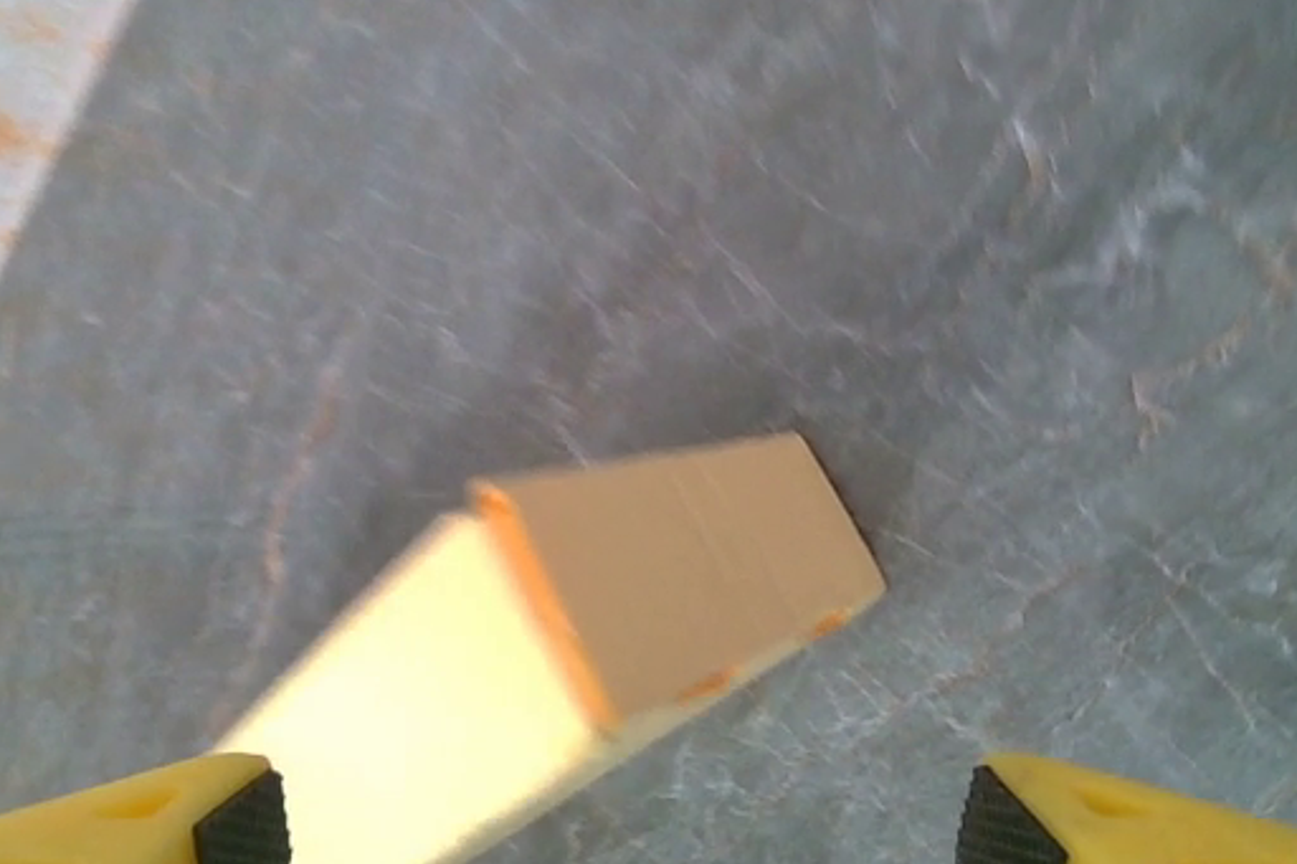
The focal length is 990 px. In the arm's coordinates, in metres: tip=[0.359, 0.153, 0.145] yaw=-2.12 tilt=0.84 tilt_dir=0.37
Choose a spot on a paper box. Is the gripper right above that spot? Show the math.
Paper box: at (659, 561)
Going straight down, the gripper lands at: (1074, 612)
Gap right in the image ≈ -0.045 m
Gap up in the image ≈ 0.014 m
Image right, in the arm's axes = (cos(yaw), sin(yaw)) = (cos(-2.12), sin(-2.12)) = (-0.522, -0.853)
Image up, in the arm's axes = (-sin(yaw), cos(yaw)) = (0.853, -0.522)
Move = gap right · image right + gap up · image up = -0.045 · (-0.522, -0.853) + 0.014 · (0.853, -0.522) = (0.035, 0.031) m
New position = tip + move = (0.359, 0.153) + (0.035, 0.031) = (0.394, 0.184) m
Distance to move = √(0.035² + 0.031²) = 0.047 m
Lined up (within 0.02 m)? 0.047 ≥ 0.02, so no
